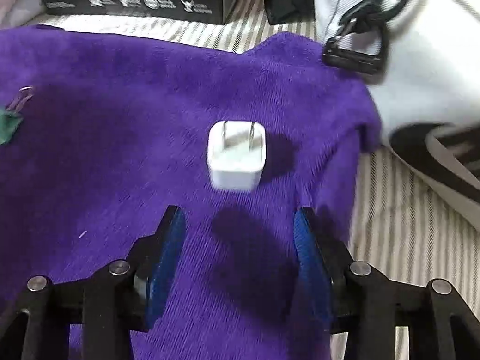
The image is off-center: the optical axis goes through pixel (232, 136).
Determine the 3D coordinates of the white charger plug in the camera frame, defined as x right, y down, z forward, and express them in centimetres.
(-0.1, 0.4, 13.6)
